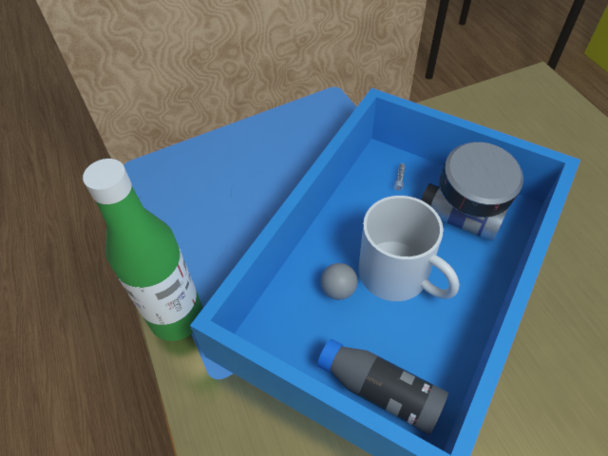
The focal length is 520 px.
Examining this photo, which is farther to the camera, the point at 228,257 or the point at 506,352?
the point at 228,257

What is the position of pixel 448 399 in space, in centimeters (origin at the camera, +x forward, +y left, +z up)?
(50.1, -14.0, -16.6)

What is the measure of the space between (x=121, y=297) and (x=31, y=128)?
0.807 m

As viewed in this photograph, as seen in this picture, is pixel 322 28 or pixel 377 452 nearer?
pixel 377 452

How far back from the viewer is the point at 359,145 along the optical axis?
2.208 ft

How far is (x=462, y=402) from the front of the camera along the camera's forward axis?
499 millimetres

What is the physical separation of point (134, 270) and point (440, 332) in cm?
31.4

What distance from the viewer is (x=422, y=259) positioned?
0.501 metres

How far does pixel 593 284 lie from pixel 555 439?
0.608 ft

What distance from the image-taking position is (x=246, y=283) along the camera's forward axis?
0.520 meters

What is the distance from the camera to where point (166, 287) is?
467 millimetres

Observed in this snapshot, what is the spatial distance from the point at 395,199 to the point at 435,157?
0.165 m

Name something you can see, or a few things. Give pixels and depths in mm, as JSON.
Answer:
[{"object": "bottle", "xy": [143, 254], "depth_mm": 427}, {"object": "ball", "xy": [338, 281], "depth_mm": 539}, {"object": "can", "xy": [481, 180], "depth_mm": 557}]

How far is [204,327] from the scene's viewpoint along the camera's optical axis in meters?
0.474

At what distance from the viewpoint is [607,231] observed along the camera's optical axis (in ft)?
2.021

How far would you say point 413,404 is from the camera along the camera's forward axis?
1.511ft

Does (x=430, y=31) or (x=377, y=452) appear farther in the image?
(x=430, y=31)

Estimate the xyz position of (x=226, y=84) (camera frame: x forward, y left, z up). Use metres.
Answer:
(1.017, 0.152, 0.283)
